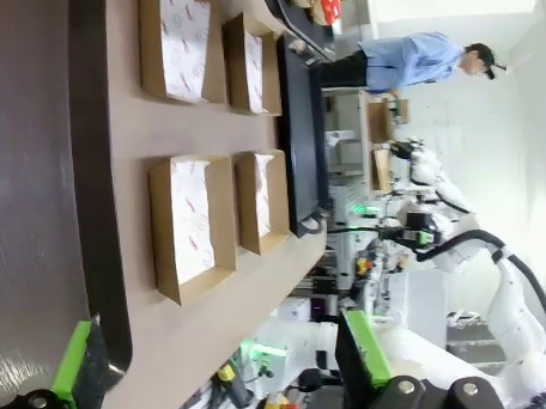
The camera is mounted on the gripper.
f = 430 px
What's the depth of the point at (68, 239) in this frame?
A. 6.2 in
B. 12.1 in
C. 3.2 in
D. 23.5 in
B

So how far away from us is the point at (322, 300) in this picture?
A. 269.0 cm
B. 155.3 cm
A

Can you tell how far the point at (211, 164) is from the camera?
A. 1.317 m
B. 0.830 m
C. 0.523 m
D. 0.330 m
C

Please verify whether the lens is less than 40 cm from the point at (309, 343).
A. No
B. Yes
A

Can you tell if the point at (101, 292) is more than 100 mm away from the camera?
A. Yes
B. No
A

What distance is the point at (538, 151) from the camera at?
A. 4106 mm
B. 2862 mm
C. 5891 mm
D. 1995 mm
A

